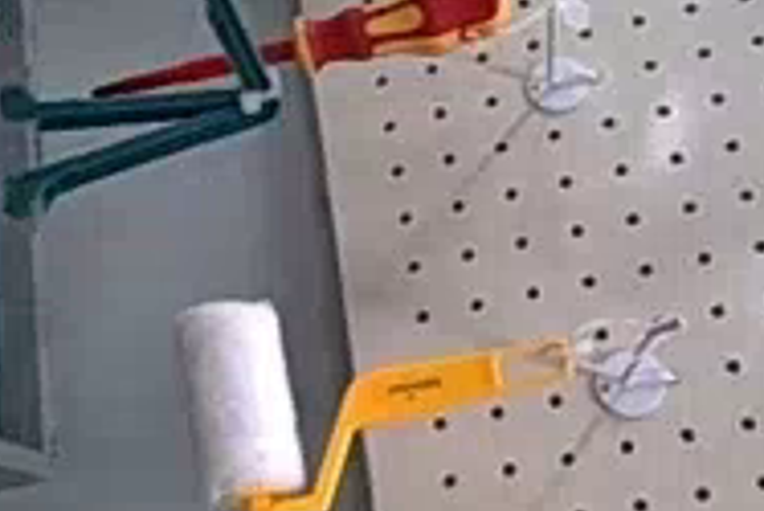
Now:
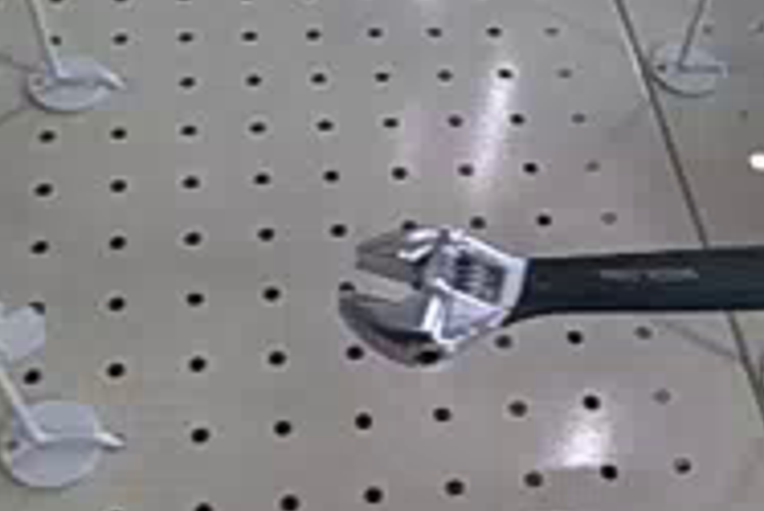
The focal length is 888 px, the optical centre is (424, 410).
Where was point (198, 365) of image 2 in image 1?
[718, 313]
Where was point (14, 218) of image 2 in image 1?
[551, 210]
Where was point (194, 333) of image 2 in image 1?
[709, 287]
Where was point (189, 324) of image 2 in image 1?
[704, 280]
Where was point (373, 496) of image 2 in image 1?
out of view
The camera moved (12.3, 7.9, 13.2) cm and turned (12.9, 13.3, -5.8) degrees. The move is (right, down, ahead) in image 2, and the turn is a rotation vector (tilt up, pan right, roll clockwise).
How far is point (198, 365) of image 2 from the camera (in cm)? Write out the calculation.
Match in image 1: (718, 313)
Lens distortion: small
Corrected for the turn = (718, 313) rotated by (-12.9, -13.3, 5.8) degrees = (500, 533)
Shift in x = 500 − 198 = 302 px
Pixels from centre = 500 − 424 = 76 px
Depth = (focal length × move right − pixels from centre × move ahead) ÷ shift = (888 × 12.3 − 76 × 13.2) ÷ 302 = (10922.4 − 1003.2) ÷ 302 = 9919.2 ÷ 302 = 32.8 cm
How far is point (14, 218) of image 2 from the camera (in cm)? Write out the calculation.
Match in image 1: (551, 210)
Lens distortion: small
Corrected for the turn = (551, 210) rotated by (-12.9, -13.3, 5.8) degrees = (352, 417)
Shift in x = 352 − 14 = 338 px
Pixels from centre = 352 − 424 = -72 px
Depth = (focal length × move right − pixels from centre × move ahead) ÷ shift = (888 × 12.3 − (-72) × 13.2) ÷ 338 = (10922.4 − (-950.4)) ÷ 338 = 11872.8 ÷ 338 = 35.1 cm
